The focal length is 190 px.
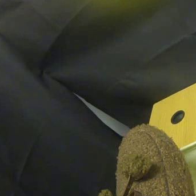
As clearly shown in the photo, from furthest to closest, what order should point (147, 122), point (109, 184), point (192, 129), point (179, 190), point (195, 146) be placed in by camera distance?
point (147, 122), point (109, 184), point (192, 129), point (195, 146), point (179, 190)

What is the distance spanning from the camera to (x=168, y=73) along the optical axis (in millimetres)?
710

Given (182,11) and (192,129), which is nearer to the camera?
(192,129)

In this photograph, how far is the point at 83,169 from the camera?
0.801 meters

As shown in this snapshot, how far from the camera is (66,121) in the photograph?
890 millimetres

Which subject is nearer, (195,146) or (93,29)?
(195,146)

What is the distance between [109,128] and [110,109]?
117 mm

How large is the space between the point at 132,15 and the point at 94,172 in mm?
760

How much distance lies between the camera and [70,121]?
0.900 m

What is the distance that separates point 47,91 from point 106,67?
1.030ft

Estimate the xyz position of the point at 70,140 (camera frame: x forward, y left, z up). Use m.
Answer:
(0.851, 0.133, -0.208)

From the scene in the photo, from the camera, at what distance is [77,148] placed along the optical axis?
0.846m

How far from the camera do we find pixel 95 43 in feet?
2.496

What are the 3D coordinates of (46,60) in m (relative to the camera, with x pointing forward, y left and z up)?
(0.913, 0.279, 0.225)

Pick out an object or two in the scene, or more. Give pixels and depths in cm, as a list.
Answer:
- held shoe (151, 186): 11.5 cm

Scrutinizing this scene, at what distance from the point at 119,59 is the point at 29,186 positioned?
2.193 feet

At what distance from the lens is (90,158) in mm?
845

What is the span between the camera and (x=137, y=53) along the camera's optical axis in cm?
71.6
